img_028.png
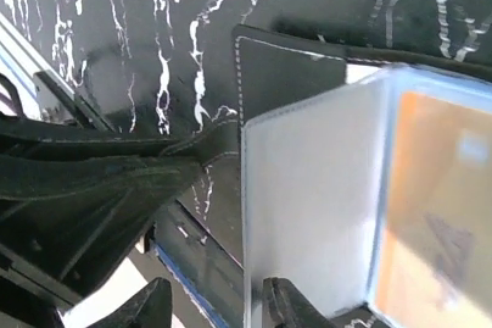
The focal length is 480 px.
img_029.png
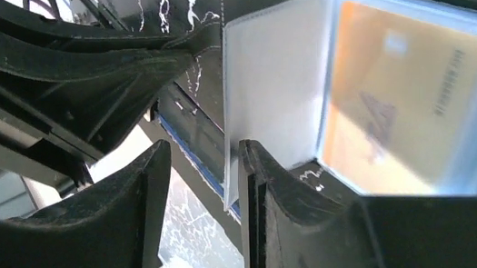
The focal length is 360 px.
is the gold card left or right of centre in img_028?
right
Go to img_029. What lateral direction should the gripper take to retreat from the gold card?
left
